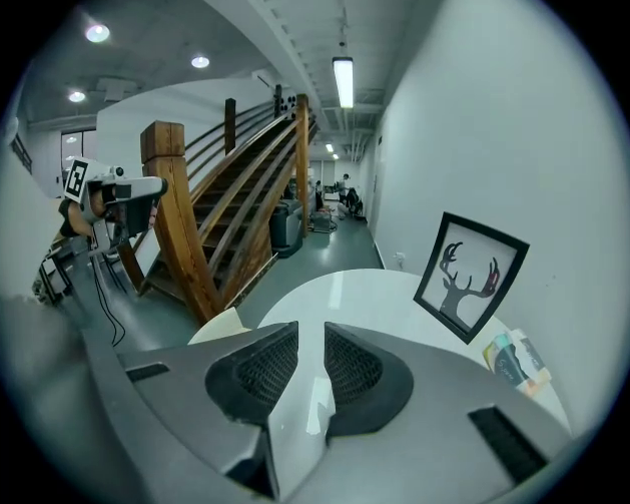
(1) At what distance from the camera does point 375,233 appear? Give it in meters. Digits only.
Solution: 2.43
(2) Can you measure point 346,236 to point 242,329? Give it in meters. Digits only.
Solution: 2.56
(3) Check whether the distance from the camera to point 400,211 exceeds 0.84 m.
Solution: Yes.
